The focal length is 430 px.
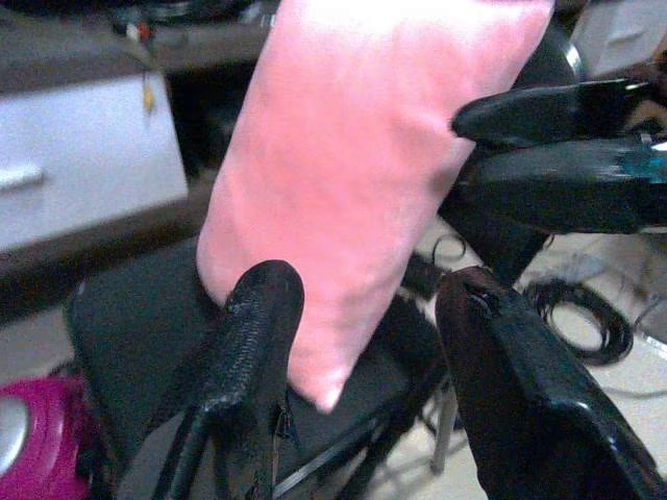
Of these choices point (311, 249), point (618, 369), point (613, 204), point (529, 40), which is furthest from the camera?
point (618, 369)

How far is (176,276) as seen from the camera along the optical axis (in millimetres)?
508

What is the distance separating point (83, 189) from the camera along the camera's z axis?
2.054 ft

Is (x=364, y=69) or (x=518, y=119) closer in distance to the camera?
(x=518, y=119)

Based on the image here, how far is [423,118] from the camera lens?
0.296 meters

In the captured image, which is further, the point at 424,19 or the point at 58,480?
the point at 58,480

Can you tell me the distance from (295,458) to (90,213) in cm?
50.3

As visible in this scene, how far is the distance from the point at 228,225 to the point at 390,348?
21.2 centimetres

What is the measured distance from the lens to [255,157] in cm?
37.5

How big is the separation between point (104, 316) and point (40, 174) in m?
0.256

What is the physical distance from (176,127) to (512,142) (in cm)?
63.3

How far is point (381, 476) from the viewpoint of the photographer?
75.6cm

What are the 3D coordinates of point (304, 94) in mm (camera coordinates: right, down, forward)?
(-25, -123, 337)

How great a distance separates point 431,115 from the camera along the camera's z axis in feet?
0.964

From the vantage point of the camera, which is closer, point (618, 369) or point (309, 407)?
point (309, 407)

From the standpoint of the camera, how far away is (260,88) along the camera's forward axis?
0.368 m

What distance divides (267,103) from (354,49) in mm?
90

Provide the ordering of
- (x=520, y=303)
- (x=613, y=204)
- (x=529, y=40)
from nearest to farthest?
(x=520, y=303) < (x=613, y=204) < (x=529, y=40)

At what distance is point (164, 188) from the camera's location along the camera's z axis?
70.5 cm

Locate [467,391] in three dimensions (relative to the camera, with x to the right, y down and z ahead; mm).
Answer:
(25, 27, 79)

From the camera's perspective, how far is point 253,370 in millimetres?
62

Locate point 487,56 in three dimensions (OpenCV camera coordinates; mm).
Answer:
(99, -126, 276)
